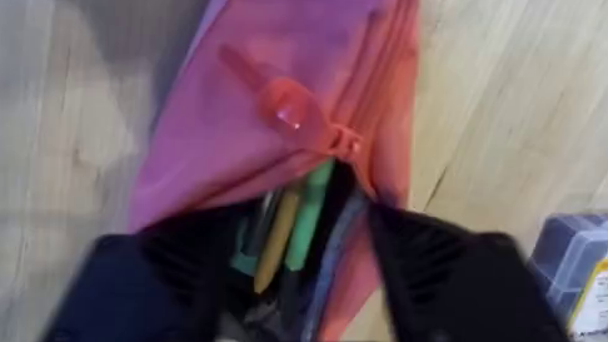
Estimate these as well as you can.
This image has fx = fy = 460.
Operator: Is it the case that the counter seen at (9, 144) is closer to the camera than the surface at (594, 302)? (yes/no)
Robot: yes
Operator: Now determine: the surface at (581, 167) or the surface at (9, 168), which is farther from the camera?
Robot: Probably the surface at (581, 167).
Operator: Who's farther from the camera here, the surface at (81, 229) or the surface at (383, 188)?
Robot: The surface at (81, 229) is deeper.
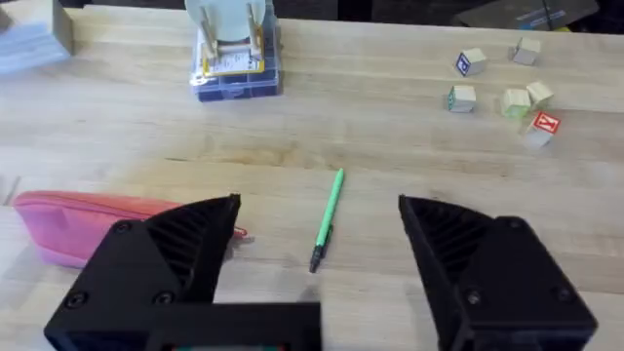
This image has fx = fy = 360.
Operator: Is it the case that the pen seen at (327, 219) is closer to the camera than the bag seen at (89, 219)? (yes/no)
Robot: no
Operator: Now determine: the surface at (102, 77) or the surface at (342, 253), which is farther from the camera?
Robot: Probably the surface at (102, 77).
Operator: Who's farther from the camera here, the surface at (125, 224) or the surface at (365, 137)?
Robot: The surface at (365, 137) is deeper.
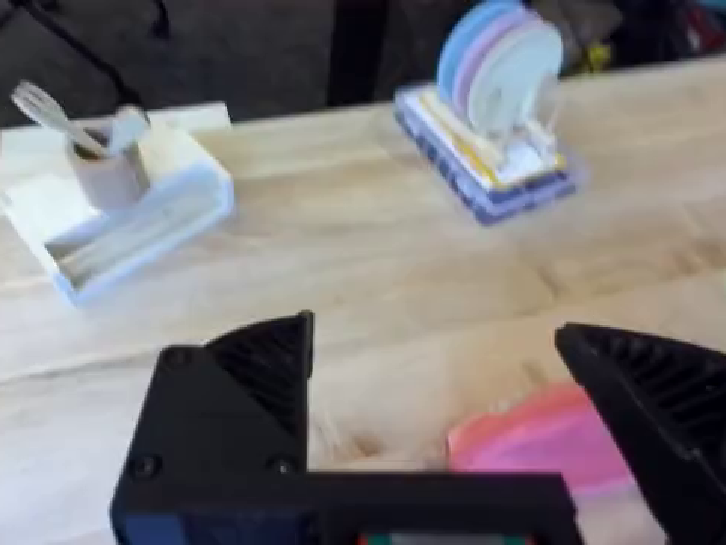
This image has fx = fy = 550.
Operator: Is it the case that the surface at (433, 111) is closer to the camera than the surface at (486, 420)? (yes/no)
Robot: no
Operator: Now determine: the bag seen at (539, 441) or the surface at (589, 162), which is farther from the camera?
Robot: Probably the surface at (589, 162).
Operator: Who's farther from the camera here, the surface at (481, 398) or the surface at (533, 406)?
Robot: The surface at (481, 398) is deeper.
